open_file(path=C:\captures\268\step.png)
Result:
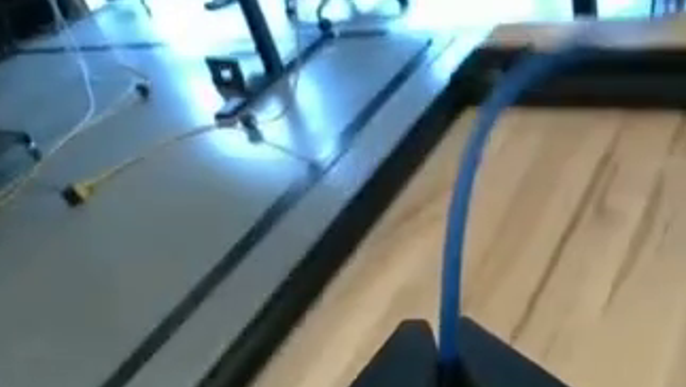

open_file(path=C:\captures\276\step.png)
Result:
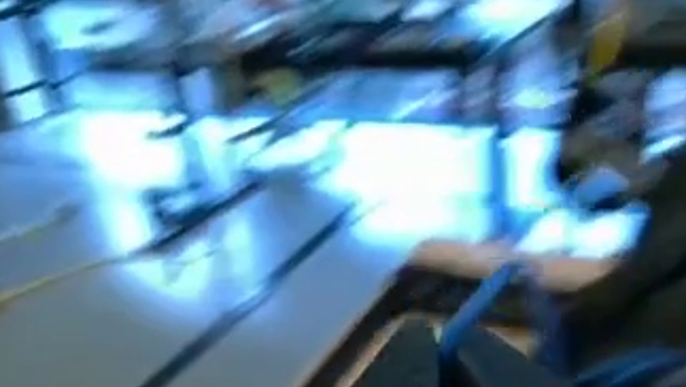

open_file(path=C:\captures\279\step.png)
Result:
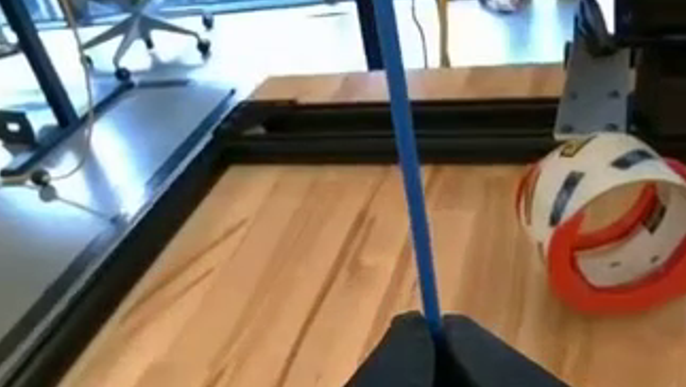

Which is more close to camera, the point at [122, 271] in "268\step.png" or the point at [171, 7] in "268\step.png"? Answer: The point at [122, 271] in "268\step.png".
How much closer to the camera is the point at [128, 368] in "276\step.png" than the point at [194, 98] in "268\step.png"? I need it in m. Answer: 1.03 m.
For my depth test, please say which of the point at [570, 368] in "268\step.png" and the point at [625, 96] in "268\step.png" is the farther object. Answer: The point at [625, 96] in "268\step.png".
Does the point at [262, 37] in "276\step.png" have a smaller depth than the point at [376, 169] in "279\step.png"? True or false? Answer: False.
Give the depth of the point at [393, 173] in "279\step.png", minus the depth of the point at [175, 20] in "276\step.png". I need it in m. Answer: -2.07 m.
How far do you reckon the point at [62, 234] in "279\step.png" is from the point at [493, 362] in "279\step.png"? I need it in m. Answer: 2.32 m.
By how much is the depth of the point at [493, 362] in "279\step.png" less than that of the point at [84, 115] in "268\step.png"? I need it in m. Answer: 3.29 m.
